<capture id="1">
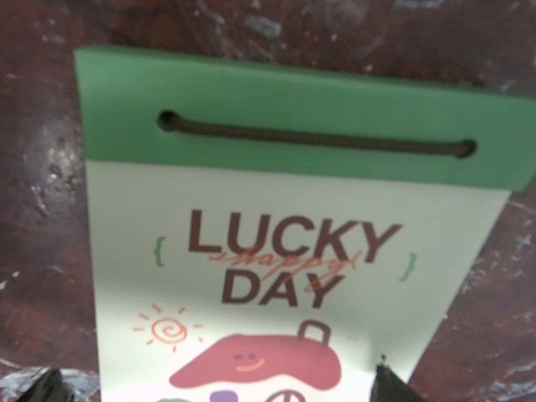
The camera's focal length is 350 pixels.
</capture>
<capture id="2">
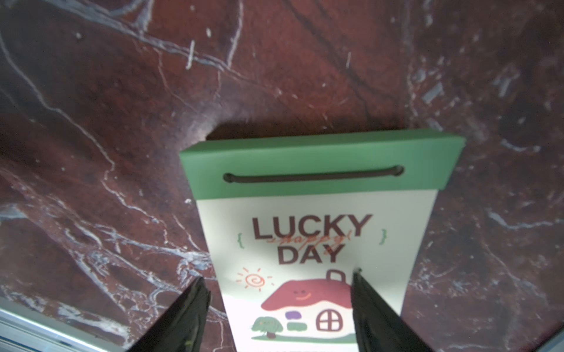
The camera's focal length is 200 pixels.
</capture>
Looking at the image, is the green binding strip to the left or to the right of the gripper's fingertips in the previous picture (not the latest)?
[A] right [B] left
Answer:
[B] left
